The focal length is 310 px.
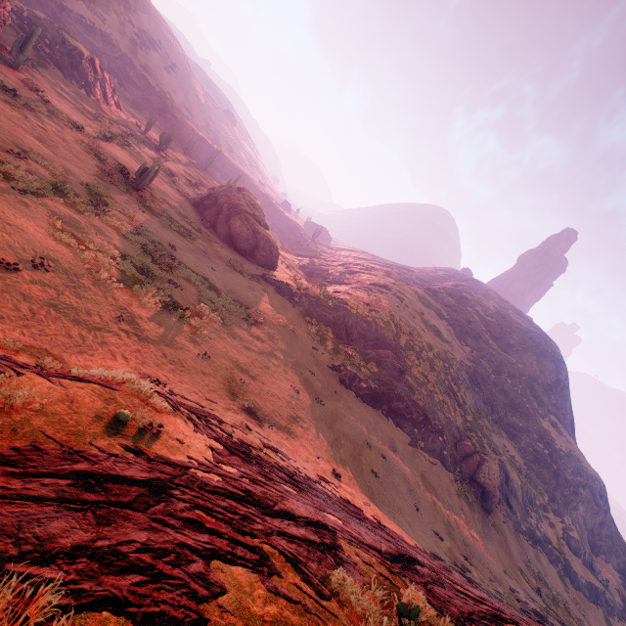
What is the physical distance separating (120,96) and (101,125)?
31.3 meters

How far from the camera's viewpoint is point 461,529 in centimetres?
2086

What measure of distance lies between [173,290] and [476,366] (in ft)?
144

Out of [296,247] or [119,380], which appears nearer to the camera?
[119,380]

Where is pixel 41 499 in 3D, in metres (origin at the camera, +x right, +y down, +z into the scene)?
(-2.66, 1.83, 3.07)

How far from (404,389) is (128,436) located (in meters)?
25.6

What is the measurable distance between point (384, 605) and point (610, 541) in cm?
6166

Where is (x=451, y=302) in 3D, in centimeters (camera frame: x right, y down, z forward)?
(2469, -183, 5584)

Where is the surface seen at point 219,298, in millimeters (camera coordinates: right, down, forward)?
(-5806, -881, 19453)

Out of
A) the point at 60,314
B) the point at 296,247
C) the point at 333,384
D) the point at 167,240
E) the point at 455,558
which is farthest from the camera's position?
the point at 296,247

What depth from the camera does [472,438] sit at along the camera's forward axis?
31.6 meters

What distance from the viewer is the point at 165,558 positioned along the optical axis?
269cm

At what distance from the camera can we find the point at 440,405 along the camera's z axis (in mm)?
29797

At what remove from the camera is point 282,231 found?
71.6 m

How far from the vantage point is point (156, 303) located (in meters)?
14.0

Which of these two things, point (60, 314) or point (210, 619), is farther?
point (60, 314)

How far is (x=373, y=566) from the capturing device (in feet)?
16.1

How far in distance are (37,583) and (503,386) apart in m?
54.0

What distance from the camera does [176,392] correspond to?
1026 centimetres

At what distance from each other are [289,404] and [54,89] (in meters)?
33.3

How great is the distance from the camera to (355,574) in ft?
14.2

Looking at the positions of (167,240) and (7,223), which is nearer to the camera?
(7,223)

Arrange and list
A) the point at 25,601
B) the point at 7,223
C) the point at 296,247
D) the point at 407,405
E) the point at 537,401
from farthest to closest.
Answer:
the point at 296,247, the point at 537,401, the point at 407,405, the point at 7,223, the point at 25,601
